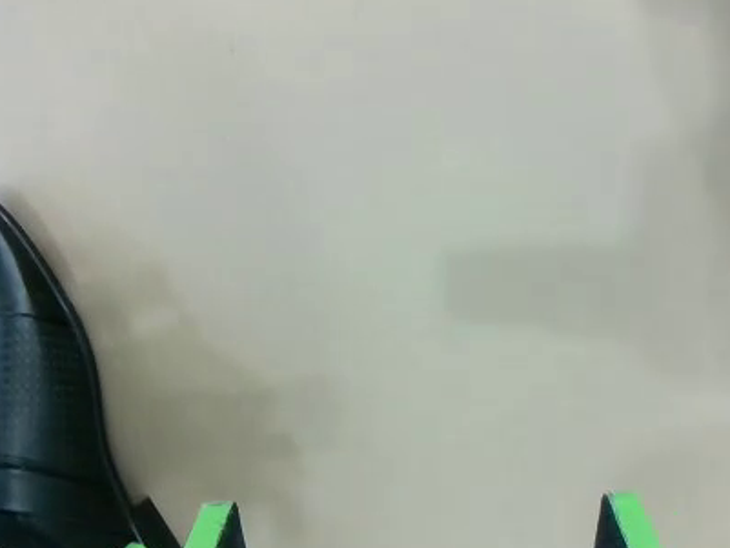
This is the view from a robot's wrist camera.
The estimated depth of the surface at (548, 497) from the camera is 11.1 inches.
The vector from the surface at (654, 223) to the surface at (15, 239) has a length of 12.1 inches.
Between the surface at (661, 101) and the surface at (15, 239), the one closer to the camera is the surface at (661, 101).
